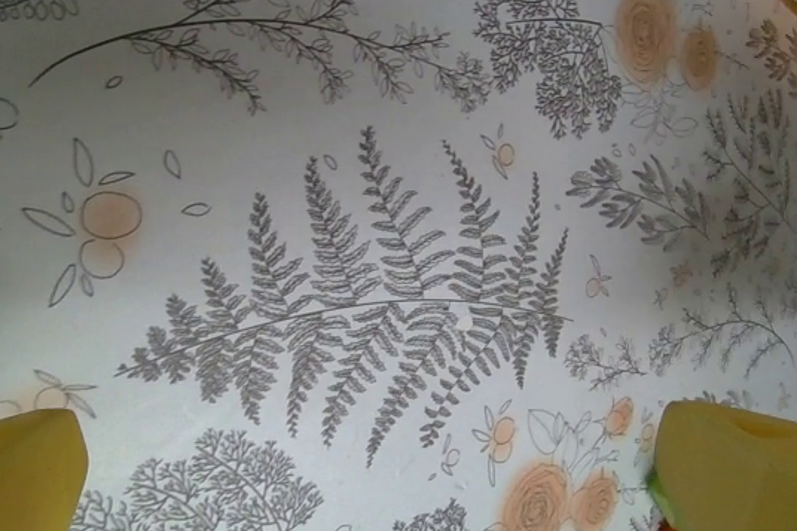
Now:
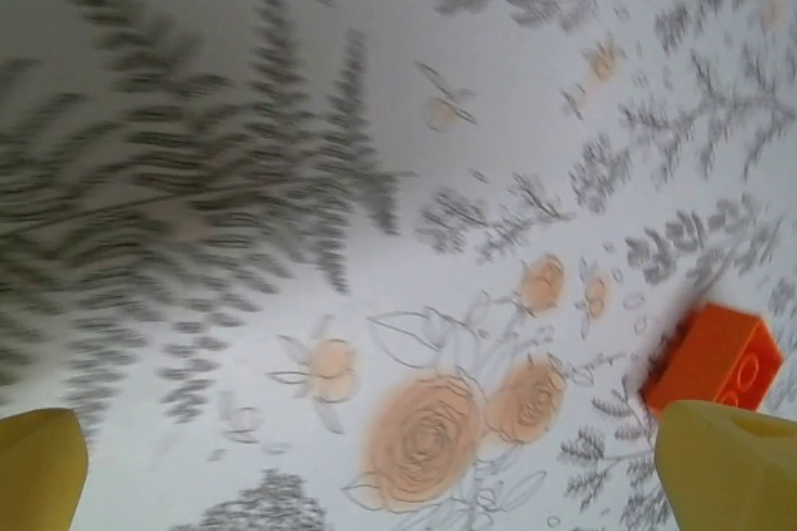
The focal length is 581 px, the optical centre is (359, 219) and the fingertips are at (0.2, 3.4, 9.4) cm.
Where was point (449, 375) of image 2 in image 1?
[557, 465]
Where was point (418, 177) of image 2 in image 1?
[574, 323]
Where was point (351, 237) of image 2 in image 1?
[533, 351]
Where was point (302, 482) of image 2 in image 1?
[465, 515]
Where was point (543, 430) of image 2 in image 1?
[598, 530]
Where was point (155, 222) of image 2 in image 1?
[451, 314]
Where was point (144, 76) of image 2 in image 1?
[471, 229]
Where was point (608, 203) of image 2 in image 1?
[666, 371]
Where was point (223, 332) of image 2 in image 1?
[459, 393]
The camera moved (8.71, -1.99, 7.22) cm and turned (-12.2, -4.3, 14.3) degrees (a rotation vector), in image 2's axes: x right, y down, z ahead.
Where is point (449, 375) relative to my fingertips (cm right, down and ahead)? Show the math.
In image 1: (557, 465)
Lens distortion: small
Without the rotation = (557, 465) rotated by (12.2, 4.3, -14.3) degrees = (633, 277)
Shift in x = 633 - 449 = 184 px
Pixels from centre = 633 - 359 = 274 px
Depth = (focal length · move right - pixels from centre · move ahead) / shift = (581 · 8.71 - 274 · 7.22) / 184 = (5060.51 - 1978.28) / 184 = 3082.23 / 184 = 16.8 cm
Right of the camera = (x - centre x) · depth / focal length = (449 - 359) · 16.8 / 581 = 2.6 cm
Down from the camera = (y - centre y) · depth / focal length = (375 - 219) · 16.8 / 581 = 4.5 cm
From the fingertips = (right, down, depth) - fingertips = (2.6, 4.5, 16.8) - (0.2, 3.4, 9.4) = (2.4, 1.1, 7.4) cm
Would the fingertips close on that exact spot? no
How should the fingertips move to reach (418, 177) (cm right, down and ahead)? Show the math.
In image 1: (574, 323)
Lens distortion: small
Without the rotation = (574, 323) rotated by (12.2, 4.3, -14.3) degrees = (628, 138)
Shift in x = 628 - 418 = 210 px
Pixels from centre = 628 - 359 = 269 px
Depth = (focal length · move right - pixels from centre · move ahead) / shift = (581 · 8.71 - 269 · 7.22) / 210 = (5060.51 - 1942.18) / 210 = 3118.33 / 210 = 14.8 cm
Right of the camera = (x - centre x) · depth / focal length = (418 - 359) · 14.8 / 581 = 1.5 cm
Down from the camera = (y - centre y) · depth / focal length = (177 - 219) · 14.8 / 581 = -1.1 cm
From the fingertips = (right, down, depth) - fingertips = (1.5, -1.1, 14.8) - (0.2, 3.4, 9.4) = (1.3, -4.5, 5.4) cm
Would the fingertips close on that exact spot? no
